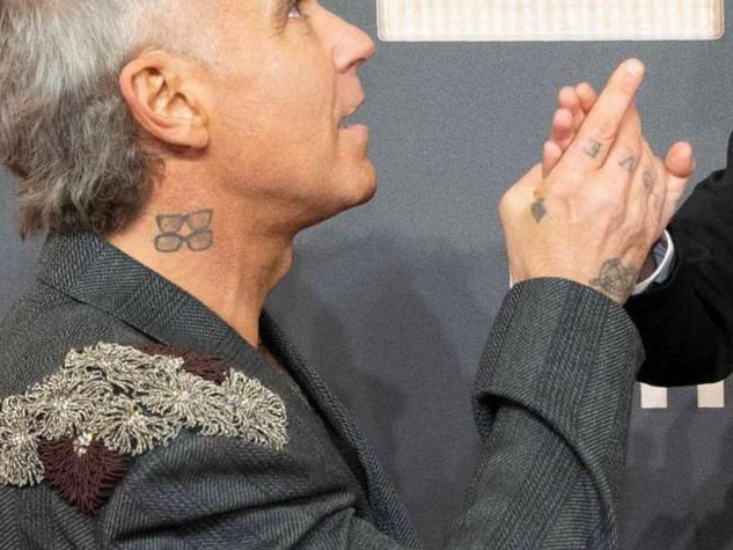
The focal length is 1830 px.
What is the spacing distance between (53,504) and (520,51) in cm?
120

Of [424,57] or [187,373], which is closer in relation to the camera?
[187,373]

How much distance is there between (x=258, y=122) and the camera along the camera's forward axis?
1481 millimetres

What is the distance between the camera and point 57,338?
1.41 m

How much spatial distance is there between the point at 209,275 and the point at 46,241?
13 cm

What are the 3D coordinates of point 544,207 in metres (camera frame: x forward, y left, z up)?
(1.47, -0.14, 0.05)

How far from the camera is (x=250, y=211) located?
1520mm

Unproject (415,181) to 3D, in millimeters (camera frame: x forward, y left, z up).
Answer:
(2399, -64, 123)

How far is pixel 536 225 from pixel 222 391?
0.98 feet

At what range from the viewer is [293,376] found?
1.64 m

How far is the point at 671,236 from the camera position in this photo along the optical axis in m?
1.85

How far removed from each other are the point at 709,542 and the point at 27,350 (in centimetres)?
127

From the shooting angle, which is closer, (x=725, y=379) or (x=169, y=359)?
(x=169, y=359)

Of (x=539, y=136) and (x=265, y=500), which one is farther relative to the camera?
(x=539, y=136)

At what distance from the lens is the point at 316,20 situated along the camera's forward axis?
1560 millimetres

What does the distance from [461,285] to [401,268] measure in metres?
0.08

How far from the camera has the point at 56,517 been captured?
1.32 metres

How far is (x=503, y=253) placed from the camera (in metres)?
2.40

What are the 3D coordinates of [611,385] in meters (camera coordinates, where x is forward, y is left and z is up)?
(1.39, -0.19, -0.08)

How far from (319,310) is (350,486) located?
40.3 inches

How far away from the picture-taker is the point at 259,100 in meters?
1.48
